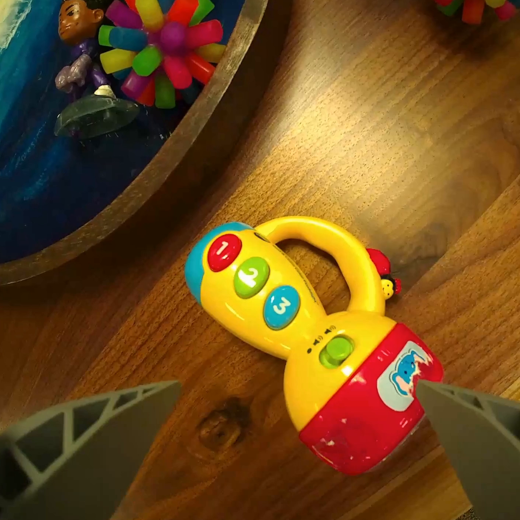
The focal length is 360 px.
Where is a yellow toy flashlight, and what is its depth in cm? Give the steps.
Position in the image: (286, 310)
Opposite edges: (253, 228), (408, 434)
Size in the image = sqrt((408 - 253)^2 + (434 - 228)^2) = 258 px
Physical size ≈ 12.8 cm
Distance from the camera = focal length * physical size / size in the image = 360 * 12.8 / 258 = 17.9 cm
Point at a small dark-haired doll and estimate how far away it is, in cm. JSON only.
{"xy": [78, 40], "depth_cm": 20.8}
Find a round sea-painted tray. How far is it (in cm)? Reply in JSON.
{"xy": [244, 49], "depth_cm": 18.7}
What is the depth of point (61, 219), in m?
0.25
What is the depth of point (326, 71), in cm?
22.4
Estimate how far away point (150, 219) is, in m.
0.22
